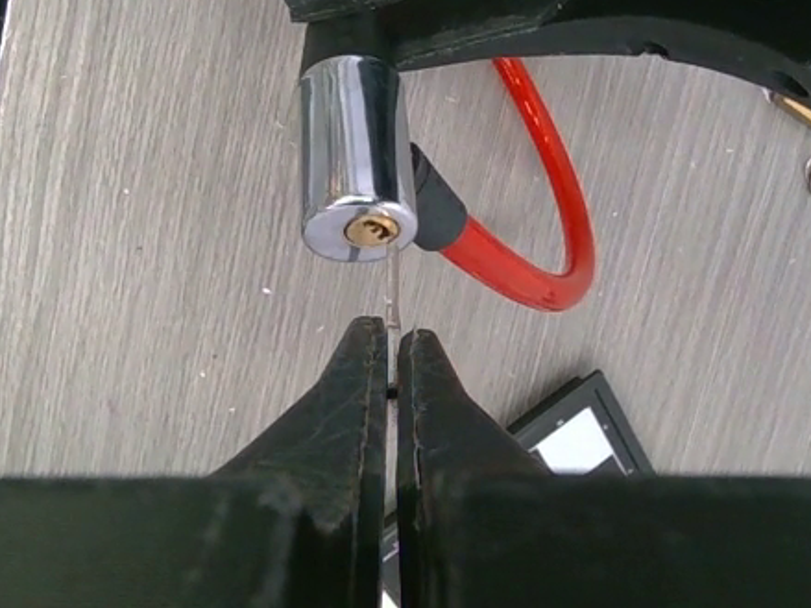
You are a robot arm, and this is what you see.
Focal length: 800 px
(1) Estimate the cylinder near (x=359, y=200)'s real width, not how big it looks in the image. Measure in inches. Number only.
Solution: 0.9
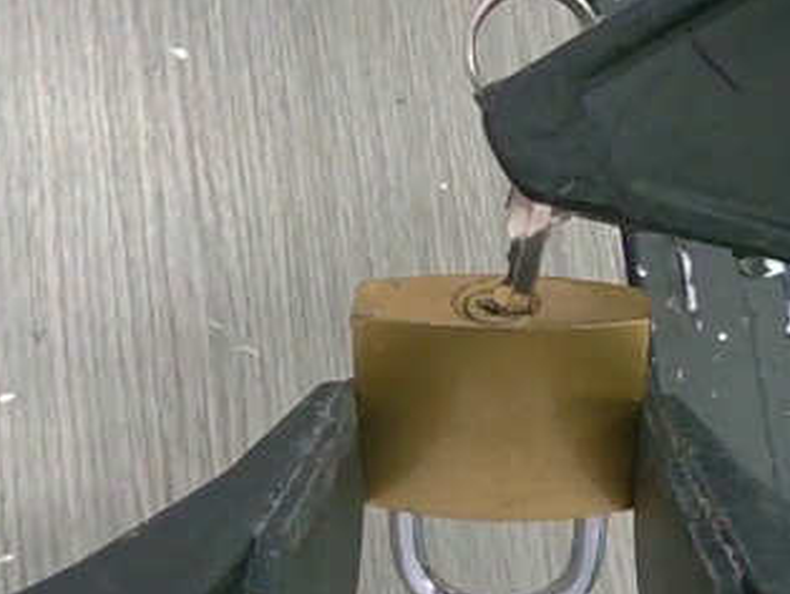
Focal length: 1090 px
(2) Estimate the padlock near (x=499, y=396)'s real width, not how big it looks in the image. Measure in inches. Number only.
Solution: 1.4
